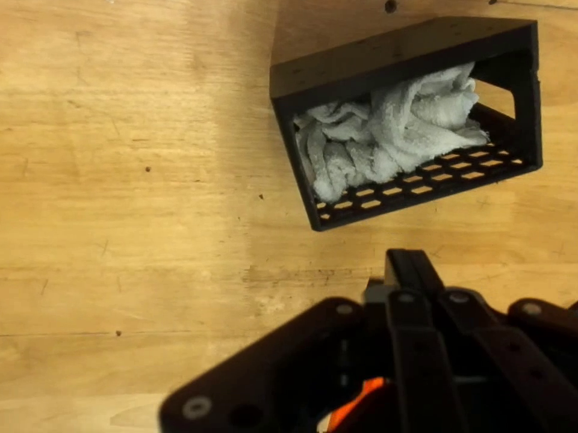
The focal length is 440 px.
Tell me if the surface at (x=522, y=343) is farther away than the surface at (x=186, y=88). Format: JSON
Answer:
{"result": false}
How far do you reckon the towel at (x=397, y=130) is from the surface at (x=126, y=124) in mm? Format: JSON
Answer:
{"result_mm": 212}
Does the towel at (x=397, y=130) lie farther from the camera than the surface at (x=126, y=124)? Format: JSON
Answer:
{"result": false}
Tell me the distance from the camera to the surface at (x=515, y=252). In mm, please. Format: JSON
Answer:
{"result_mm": 414}
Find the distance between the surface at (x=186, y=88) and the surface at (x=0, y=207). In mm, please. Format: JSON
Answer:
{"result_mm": 184}
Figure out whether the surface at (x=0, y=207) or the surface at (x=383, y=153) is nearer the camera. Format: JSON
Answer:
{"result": "surface at (x=383, y=153)"}
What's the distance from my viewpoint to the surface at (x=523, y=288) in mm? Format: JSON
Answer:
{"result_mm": 432}
